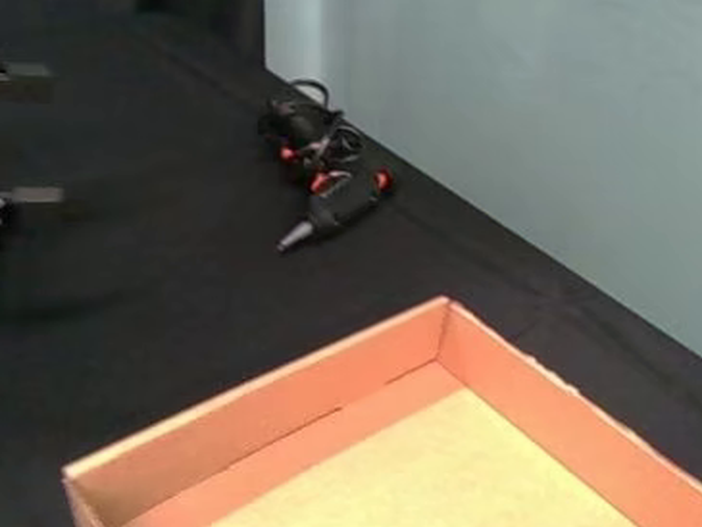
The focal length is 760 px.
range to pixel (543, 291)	0.47 m.
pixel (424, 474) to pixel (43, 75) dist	0.26 m.
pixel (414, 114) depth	1.00 m.
